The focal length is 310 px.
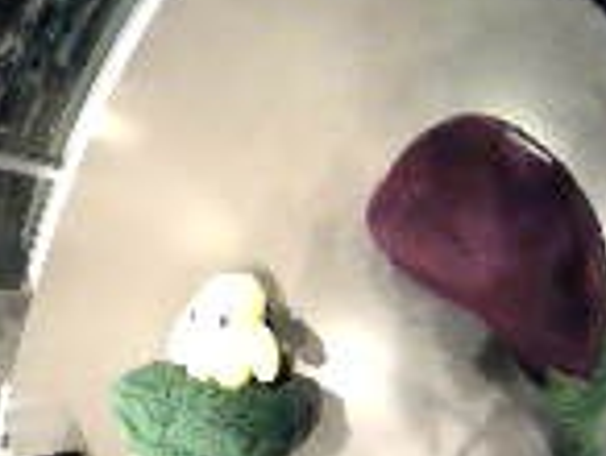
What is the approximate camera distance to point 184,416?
160 millimetres

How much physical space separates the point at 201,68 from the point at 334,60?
17.0 centimetres

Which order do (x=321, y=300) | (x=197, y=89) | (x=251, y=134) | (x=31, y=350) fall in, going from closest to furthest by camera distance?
1. (x=321, y=300)
2. (x=251, y=134)
3. (x=197, y=89)
4. (x=31, y=350)

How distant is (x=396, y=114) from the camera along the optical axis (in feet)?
0.793

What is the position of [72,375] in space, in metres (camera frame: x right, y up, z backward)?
(-0.356, -0.223, -0.365)

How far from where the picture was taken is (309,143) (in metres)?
0.270

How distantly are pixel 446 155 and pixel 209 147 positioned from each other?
0.803 feet

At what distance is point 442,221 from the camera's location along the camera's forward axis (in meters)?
0.139

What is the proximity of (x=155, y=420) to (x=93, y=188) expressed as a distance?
0.409m

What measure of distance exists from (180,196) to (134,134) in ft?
0.516

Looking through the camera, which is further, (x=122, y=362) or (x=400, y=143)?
(x=122, y=362)

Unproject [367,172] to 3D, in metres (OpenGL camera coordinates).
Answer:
(0.047, 0.041, -0.242)

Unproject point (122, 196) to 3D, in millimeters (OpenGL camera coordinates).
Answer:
(-235, 54, -385)

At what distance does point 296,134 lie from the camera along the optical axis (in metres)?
0.277

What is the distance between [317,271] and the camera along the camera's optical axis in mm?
239

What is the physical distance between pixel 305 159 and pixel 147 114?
0.859ft

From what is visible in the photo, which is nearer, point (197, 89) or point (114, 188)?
point (197, 89)

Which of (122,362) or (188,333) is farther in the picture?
(122,362)

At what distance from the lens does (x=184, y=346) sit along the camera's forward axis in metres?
0.204

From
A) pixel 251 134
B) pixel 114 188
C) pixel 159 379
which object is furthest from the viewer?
pixel 114 188

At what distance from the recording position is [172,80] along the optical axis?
0.384 m

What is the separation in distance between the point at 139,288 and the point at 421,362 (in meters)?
0.301

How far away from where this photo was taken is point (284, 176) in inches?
10.77
